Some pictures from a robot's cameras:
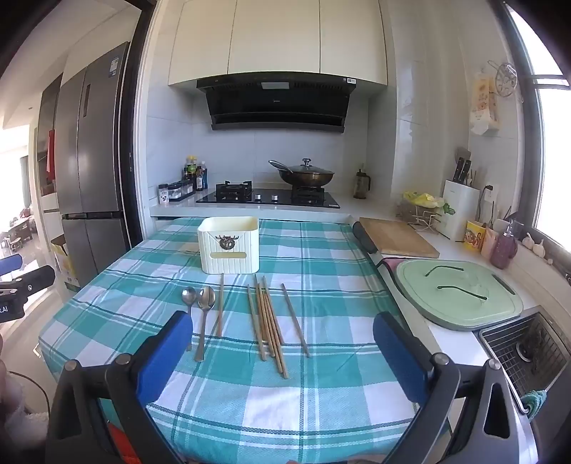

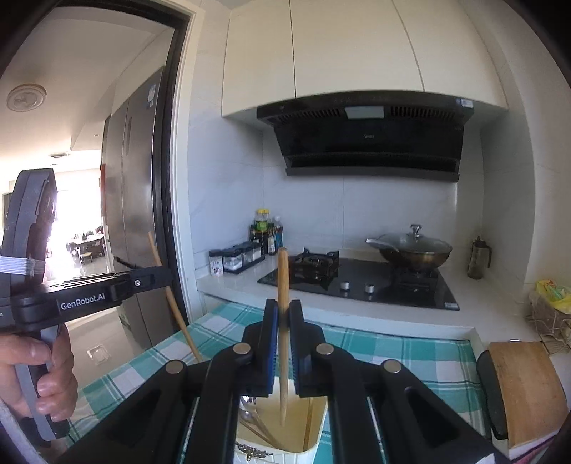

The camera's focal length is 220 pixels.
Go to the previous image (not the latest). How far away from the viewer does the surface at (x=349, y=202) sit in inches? about 47.7 inches
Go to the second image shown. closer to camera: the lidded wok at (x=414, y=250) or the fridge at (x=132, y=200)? the lidded wok
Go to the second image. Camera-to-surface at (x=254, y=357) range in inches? about 3.0 inches
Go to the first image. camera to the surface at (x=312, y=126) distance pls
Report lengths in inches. about 49.4 inches
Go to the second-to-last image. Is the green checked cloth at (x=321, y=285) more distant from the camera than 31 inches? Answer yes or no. no
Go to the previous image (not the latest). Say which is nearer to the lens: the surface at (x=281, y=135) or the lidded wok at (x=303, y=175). the lidded wok at (x=303, y=175)
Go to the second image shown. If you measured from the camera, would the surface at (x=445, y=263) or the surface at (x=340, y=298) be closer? the surface at (x=340, y=298)
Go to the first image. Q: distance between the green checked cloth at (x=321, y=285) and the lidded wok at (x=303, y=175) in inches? about 28.2 inches
